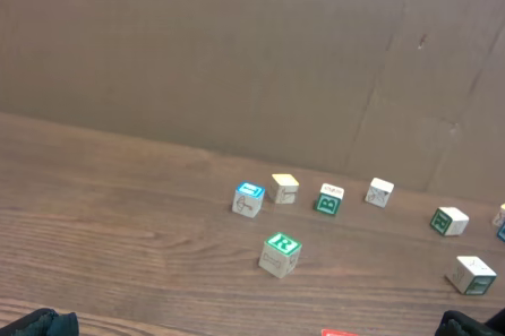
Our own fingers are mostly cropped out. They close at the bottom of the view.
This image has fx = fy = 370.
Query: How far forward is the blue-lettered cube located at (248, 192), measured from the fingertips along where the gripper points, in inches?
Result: Around 13.3 in to go.
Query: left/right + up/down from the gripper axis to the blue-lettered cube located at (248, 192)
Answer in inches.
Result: You'd move 0.4 in right and 4.6 in down.
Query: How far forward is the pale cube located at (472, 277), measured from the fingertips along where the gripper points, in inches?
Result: Around 9.6 in to go.
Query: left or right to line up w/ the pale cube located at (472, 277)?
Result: Easy: right.
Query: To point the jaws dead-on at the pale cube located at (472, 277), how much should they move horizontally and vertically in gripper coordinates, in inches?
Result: Shift 9.7 in right and 6.7 in down.
